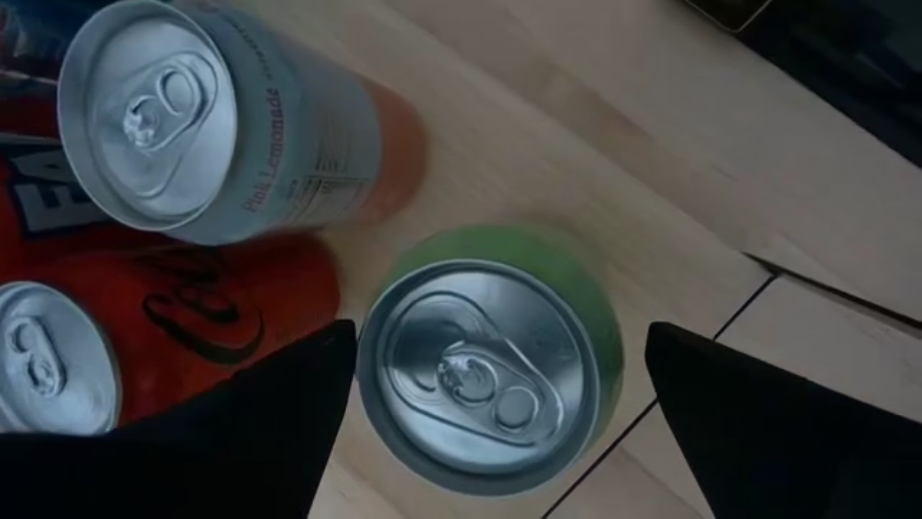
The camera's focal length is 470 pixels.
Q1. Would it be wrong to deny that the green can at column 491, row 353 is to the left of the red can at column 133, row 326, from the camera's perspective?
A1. no

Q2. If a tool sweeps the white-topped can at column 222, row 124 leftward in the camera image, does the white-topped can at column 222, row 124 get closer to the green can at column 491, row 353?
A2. no

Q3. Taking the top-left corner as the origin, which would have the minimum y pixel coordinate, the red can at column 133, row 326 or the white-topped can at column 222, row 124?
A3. the white-topped can

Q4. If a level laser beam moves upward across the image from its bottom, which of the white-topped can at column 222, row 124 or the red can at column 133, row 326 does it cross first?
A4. the red can

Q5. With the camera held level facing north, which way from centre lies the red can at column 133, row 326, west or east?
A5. west

